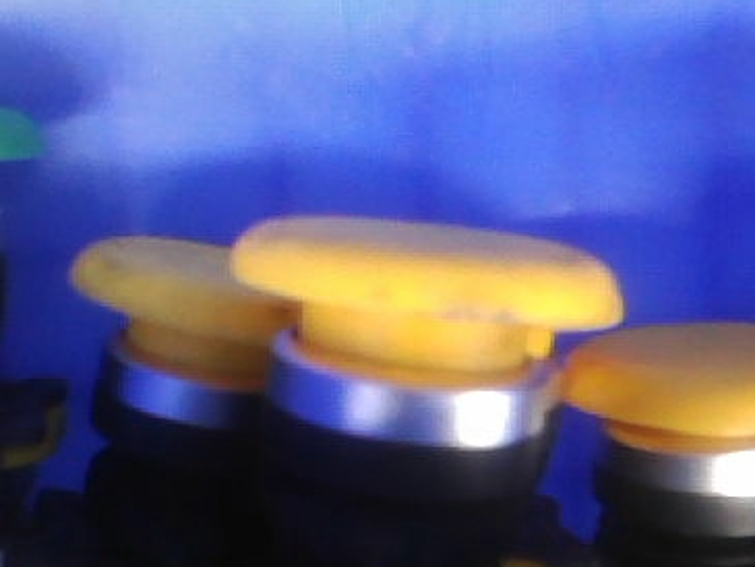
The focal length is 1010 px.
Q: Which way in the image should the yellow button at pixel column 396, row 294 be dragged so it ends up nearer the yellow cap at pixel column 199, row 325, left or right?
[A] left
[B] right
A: A
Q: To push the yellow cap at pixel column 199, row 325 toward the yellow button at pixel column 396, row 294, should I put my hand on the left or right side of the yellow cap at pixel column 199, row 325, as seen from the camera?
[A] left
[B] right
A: A
